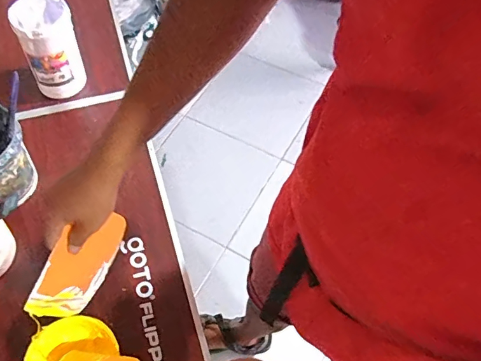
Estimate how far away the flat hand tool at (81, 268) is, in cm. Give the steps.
Edge pixels: (113, 212), (60, 318)
Physical size across the line of sight ~ 14.6 cm
Size in the image = sqrt((113 - 60)**2 + (318 - 212)**2) = 119 px
Focal length ~ 450 px
Distance = focal length * physical size / size in the image = 450 * 14.6 / 119 = 55.2 cm
